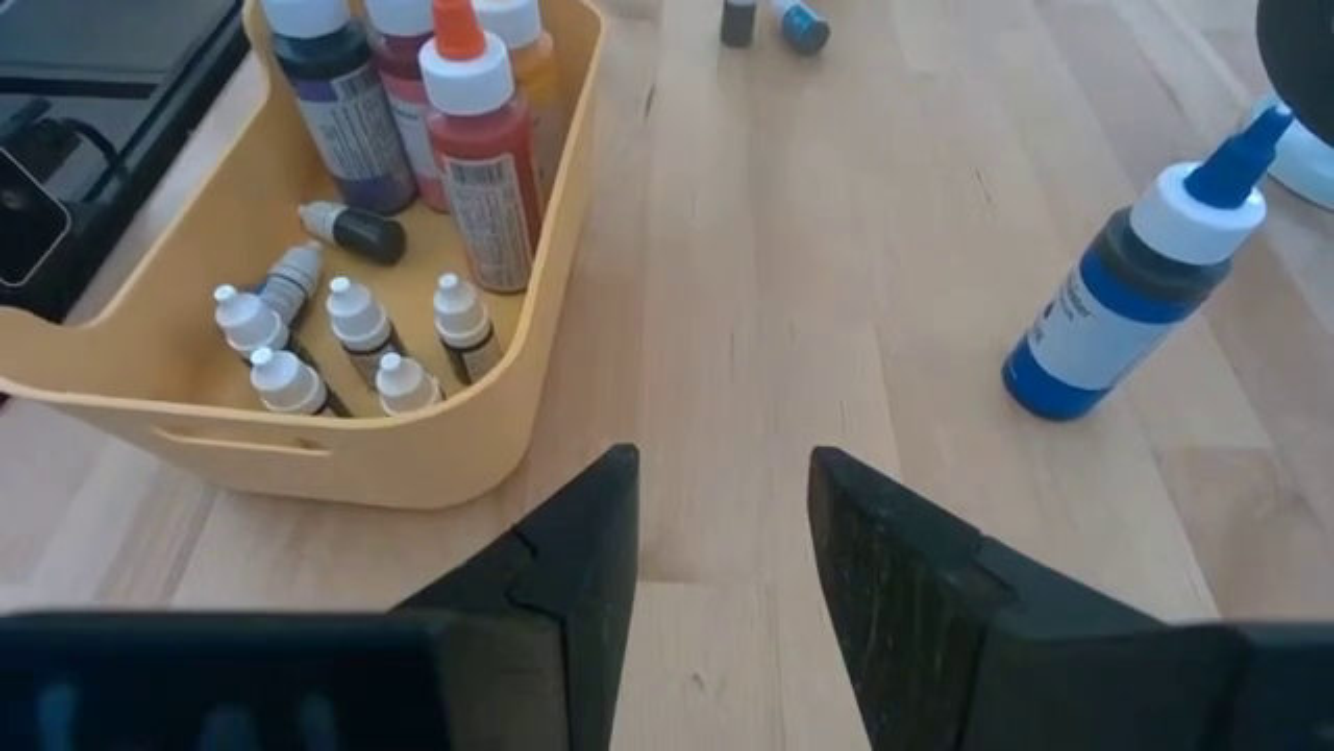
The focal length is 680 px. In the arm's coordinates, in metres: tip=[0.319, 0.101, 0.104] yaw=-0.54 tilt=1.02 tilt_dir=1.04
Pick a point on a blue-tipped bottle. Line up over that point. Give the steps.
Blue-tipped bottle: at (1155, 261)
Where the gripper would land: (709, 669)
Error right in the picture ≈ 0.125 m
Error up in the picture ≈ 0.089 m
Picture right, in the arm's axes = (cos(yaw), sin(yaw)) = (cos(-0.54), sin(-0.54)) = (0.858, -0.514)
Picture up, in the arm's axes = (-sin(yaw), cos(yaw)) = (0.514, 0.858)
Move = error right × picture right + error up × picture up = 0.125 × (0.858, -0.514) + 0.089 × (0.514, 0.858) = (0.153, 0.012) m
New position = tip + move = (0.319, 0.101) + (0.153, 0.012) = (0.472, 0.113) m
Distance to move = √(0.153² + 0.012²) = 0.153 m
Lined up to begin with (within 0.02 m)? 0.153 ≥ 0.02, so no
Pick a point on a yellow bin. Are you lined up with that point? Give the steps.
Yellow bin: at (140, 372)
Where the gripper would land: (709, 669)
Error right in the picture ≈ -0.176 m
Error up in the picture ≈ 0.075 m
Picture right, in the arm's axes = (cos(yaw), sin(yaw)) = (cos(-0.54), sin(-0.54)) = (0.858, -0.514)
Picture up, in the arm's axes = (-sin(yaw), cos(yaw)) = (0.514, 0.858)
Move = error right × picture right + error up × picture up = -0.176 × (0.858, -0.514) + 0.075 × (0.514, 0.858) = (-0.112, 0.155) m
New position = tip + move = (0.319, 0.101) + (-0.112, 0.155) = (0.207, 0.256) m
Distance to move = √((-0.112)² + 0.155²) = 0.191 m
Lined up (within 0.02 m)? 0.191 ≥ 0.02, so no
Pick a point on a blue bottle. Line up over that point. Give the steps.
Blue bottle: at (322, 49)
Where the gripper would land: (709, 669)
Error right in the picture ≈ -0.135 m
Error up in the picture ≈ 0.184 m
Picture right, in the arm's axes = (cos(yaw), sin(yaw)) = (cos(-0.54), sin(-0.54)) = (0.858, -0.514)
Picture up, in the arm's axes = (-sin(yaw), cos(yaw)) = (0.514, 0.858)
Move = error right × picture right + error up × picture up = -0.135 × (0.858, -0.514) + 0.184 × (0.514, 0.858) = (-0.021, 0.227) m
New position = tip + move = (0.319, 0.101) + (-0.021, 0.227) = (0.298, 0.328) m
Distance to move = √((-0.021)² + 0.227²) = 0.228 m
Lined up to begin with (within 0.02 m)? 0.228 ≥ 0.02, so no
